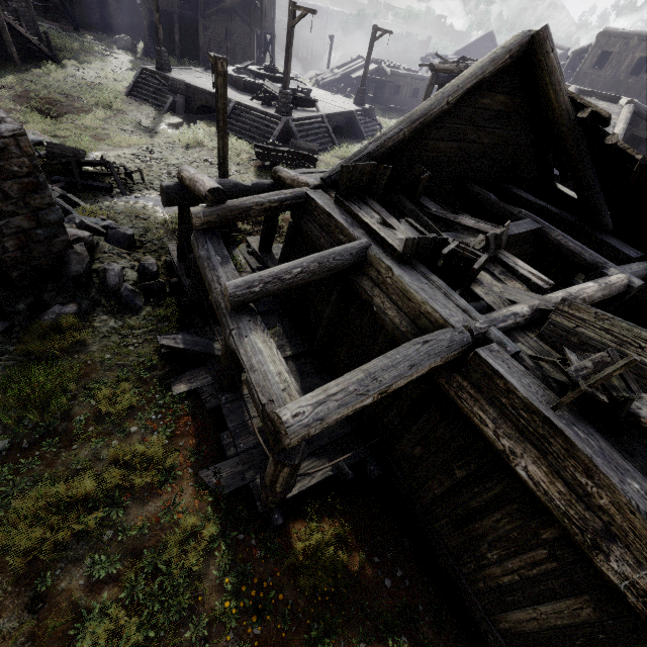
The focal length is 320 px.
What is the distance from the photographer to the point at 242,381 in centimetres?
661

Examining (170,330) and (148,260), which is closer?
(170,330)

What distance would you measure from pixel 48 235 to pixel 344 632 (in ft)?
29.4

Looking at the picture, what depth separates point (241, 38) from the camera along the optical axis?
3300 centimetres

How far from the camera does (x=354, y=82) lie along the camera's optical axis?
35531 millimetres

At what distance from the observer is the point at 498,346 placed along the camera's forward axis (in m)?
3.99

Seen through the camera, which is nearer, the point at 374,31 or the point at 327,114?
the point at 327,114

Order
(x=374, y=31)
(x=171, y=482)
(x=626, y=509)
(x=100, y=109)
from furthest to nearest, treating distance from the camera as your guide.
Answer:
(x=374, y=31) > (x=100, y=109) > (x=171, y=482) > (x=626, y=509)

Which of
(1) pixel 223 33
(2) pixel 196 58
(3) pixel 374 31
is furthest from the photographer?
(2) pixel 196 58

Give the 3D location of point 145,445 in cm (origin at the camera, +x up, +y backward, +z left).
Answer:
(-196, -520, 287)

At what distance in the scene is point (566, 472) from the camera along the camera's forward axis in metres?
3.27

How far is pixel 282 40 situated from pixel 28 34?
56885 mm

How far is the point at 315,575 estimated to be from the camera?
15.2ft

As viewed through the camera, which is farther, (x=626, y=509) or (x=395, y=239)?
(x=395, y=239)

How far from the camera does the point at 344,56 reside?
62469mm

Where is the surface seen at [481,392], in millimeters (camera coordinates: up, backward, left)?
(-830, -3879, -1897)

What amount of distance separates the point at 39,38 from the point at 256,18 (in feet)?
62.3

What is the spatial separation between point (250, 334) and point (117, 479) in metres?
2.93

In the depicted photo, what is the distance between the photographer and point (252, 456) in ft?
18.4

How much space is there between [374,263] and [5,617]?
6253mm

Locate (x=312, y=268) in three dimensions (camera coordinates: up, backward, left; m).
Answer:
(0.86, -5.06, 0.17)

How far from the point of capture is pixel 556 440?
330 centimetres

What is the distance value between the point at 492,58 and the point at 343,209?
4.58m
